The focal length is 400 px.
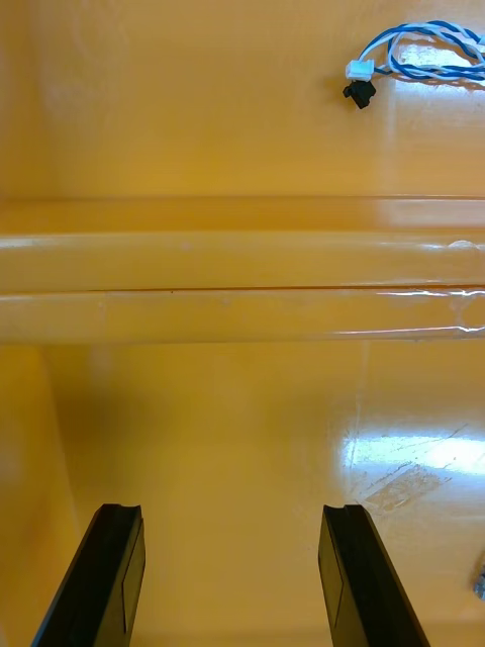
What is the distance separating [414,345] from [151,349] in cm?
11.9

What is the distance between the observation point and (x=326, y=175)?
15.7cm

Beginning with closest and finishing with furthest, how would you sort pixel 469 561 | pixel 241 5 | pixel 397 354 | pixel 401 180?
1. pixel 241 5
2. pixel 401 180
3. pixel 397 354
4. pixel 469 561

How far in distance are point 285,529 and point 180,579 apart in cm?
7.3

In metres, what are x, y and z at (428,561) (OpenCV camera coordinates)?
(0.116, 0.142, 0.235)

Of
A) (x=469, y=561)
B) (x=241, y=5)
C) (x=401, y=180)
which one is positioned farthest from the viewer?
(x=469, y=561)

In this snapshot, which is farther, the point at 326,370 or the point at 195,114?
the point at 326,370

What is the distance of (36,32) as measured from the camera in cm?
13.7

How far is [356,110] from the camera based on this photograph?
0.149 m

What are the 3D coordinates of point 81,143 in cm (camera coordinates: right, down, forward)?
(-5.7, -6.8, 14.9)

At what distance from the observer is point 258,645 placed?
255 mm

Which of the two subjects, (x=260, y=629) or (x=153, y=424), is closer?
(x=153, y=424)

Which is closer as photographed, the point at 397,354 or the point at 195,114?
the point at 195,114

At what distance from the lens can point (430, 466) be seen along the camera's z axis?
0.209 metres

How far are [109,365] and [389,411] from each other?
0.135m

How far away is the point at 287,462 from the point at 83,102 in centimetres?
18.3

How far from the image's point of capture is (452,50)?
0.469ft

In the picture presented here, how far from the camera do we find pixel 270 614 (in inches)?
9.67

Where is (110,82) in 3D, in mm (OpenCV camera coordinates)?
(-45, -87, 143)

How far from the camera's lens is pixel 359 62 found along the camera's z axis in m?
0.135

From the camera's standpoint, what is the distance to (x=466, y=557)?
23.6 cm

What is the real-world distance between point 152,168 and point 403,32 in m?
0.103

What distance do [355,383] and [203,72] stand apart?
0.476 feet
